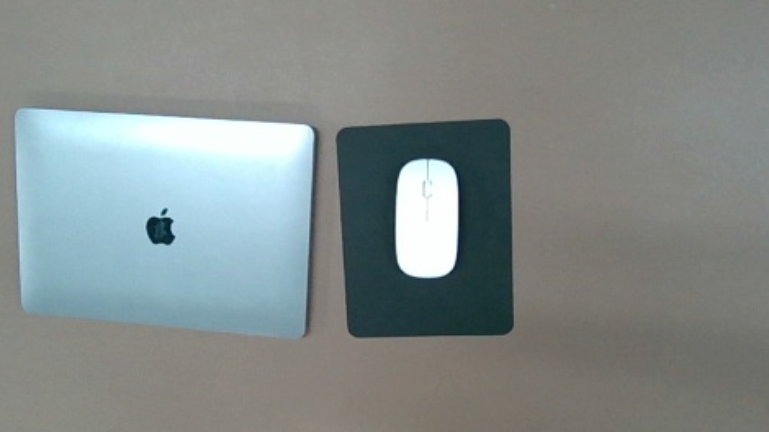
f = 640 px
If a cover slid in from the right edge of the image, would the mouse be hidden before or after the silver laptop?
Answer: before
Spin the picture a full turn in its own plane. Which side of the mouse is the silver laptop on then, left or right?
Answer: left
Would placing the silver laptop require more free space than placing the mouse?
Answer: yes
Which would be less likely to stick out past the edges of a small coaster if placed on it, the silver laptop or the mouse?
Answer: the mouse
